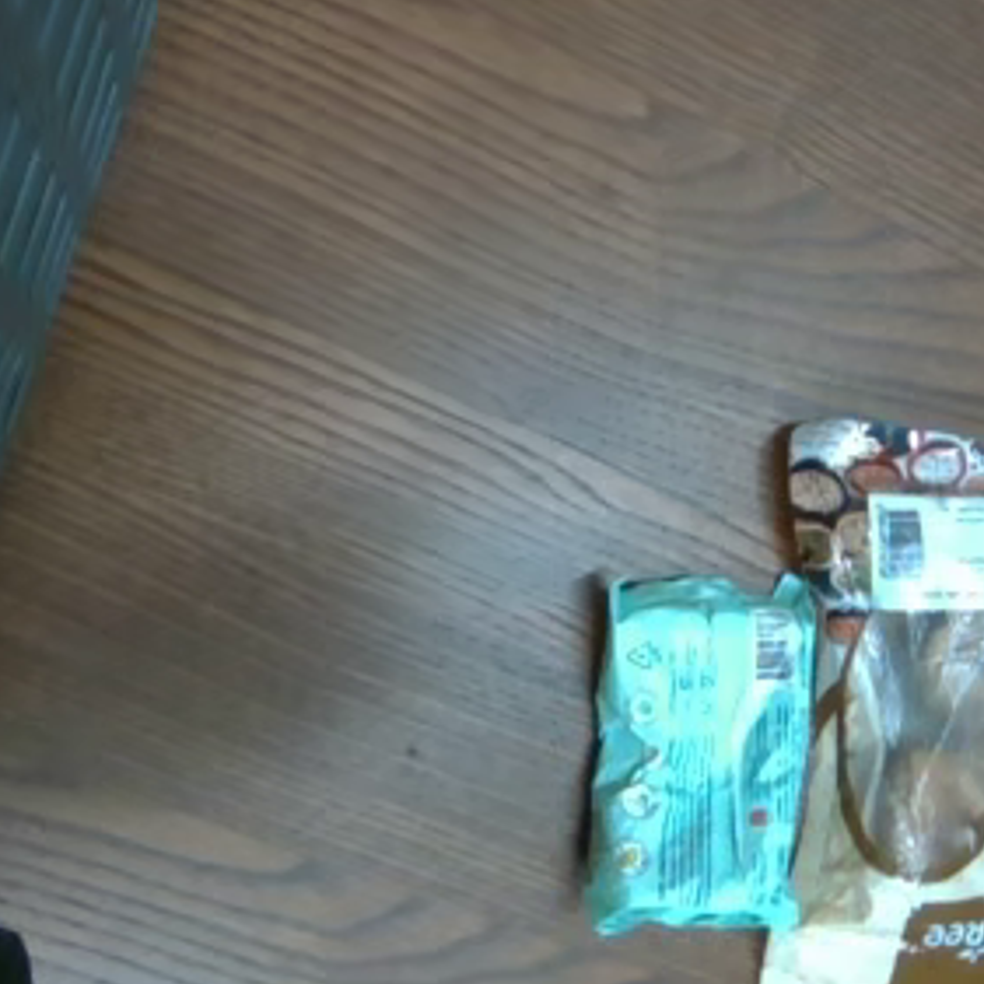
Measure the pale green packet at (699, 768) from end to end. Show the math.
True size ≈ 11.5 cm
Edges: (690, 924), (712, 578)
Size in pixels = √((712 − 690)² + (924 − 578)²) = 347 px
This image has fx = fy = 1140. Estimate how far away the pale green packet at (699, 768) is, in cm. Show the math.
Depth = focal length × true size ÷ size in pixels = 1140 × 11.5 ÷ 347 = 37.8 cm
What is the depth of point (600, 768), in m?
0.386
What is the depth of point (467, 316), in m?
0.383
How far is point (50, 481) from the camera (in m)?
0.359
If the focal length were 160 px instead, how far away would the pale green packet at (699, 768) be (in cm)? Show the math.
Depth = focal length × true size ÷ size in pixels = 160 × 11.5 ÷ 347 = 5.3 cm
